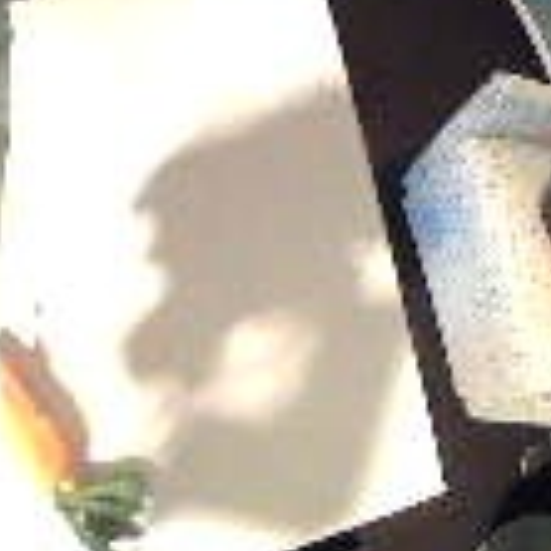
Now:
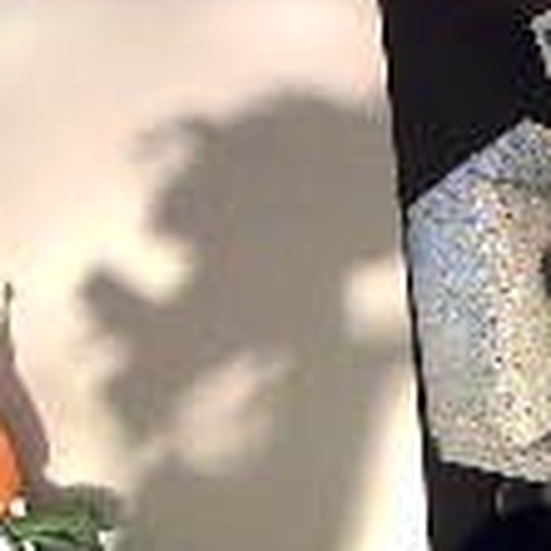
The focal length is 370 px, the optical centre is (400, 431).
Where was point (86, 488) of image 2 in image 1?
[127, 461]
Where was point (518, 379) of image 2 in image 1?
[532, 328]
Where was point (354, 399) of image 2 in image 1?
[358, 352]
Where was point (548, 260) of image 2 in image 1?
[546, 207]
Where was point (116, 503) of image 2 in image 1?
[155, 472]
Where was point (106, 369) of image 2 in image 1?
[133, 359]
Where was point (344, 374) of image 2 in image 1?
[350, 331]
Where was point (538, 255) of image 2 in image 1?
[535, 203]
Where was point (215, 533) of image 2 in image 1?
[247, 487]
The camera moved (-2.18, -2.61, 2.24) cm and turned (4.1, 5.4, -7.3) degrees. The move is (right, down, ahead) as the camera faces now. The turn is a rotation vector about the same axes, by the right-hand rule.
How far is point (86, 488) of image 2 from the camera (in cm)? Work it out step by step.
Match in image 1: (127, 461)
Lens distortion: too large to triangulate
Estimated depth ≈ 19.8 cm
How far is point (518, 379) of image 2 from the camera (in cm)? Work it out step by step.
Match in image 1: (532, 328)
Lens distortion: too large to triangulate
Estimated depth ≈ 82.3 cm
